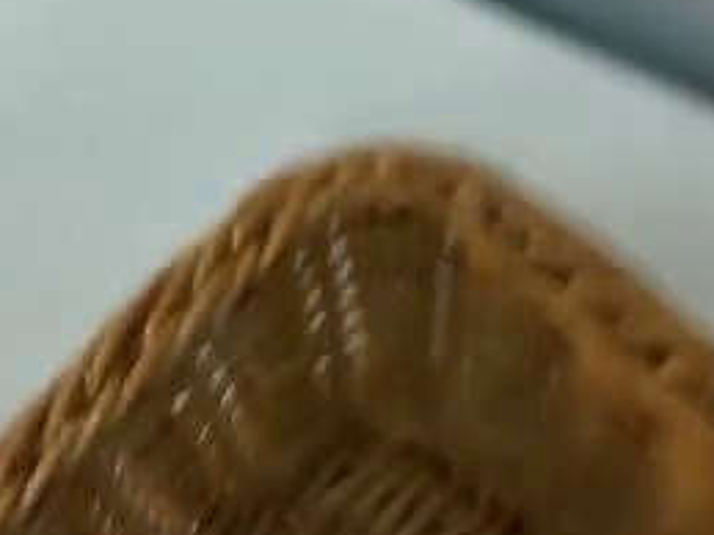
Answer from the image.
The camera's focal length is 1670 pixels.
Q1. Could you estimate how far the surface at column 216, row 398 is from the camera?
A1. Approximately 12.4 inches

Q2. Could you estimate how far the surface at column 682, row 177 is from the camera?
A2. Approximately 14.7 inches

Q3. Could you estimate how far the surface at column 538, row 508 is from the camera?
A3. Approximately 13.2 inches

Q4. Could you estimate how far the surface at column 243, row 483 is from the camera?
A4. Approximately 13.1 inches

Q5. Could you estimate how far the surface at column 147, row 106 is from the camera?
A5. Approximately 15.4 inches

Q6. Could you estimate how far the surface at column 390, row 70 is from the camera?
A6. Approximately 15.3 inches

